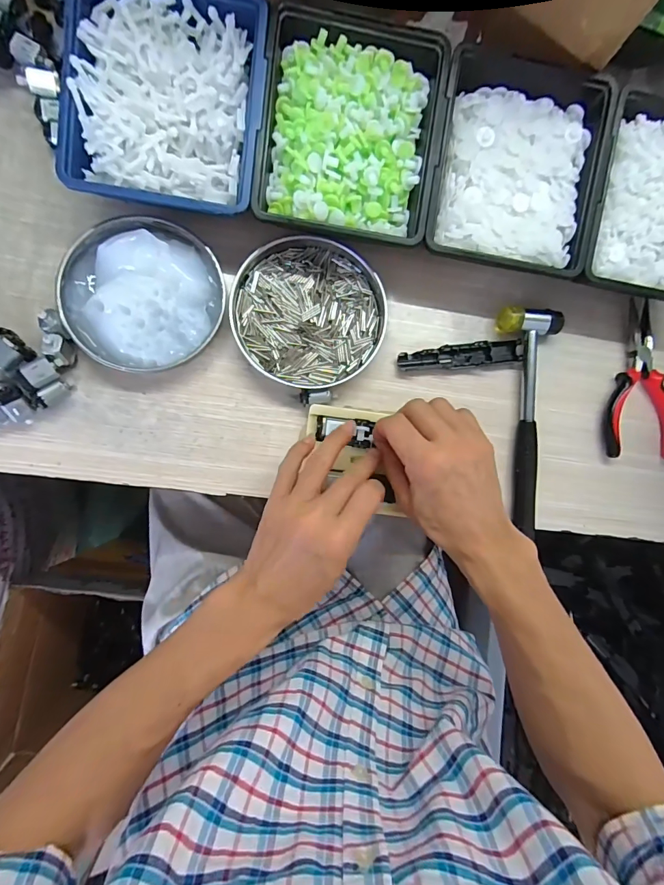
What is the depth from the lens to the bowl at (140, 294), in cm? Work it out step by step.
Edges: (55, 294), (226, 294)
True size across the line of sight ≈ 14.5 cm
Size in the image = 226 - 55 = 171 px
Focal length ≈ 410 px
Distance = focal length · true size / size in the image = 410 · 14.5 / 171 = 34.8 cm
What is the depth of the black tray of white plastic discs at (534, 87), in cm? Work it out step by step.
Edges: (537, 60), (498, 266)
True size across the line of sight ≈ 17.9 cm
Size in the image = √((537 - 498)² + (266 - 60)²) = 210 px
Distance = focal length · true size / size in the image = 410 · 17.9 / 210 = 34.9 cm
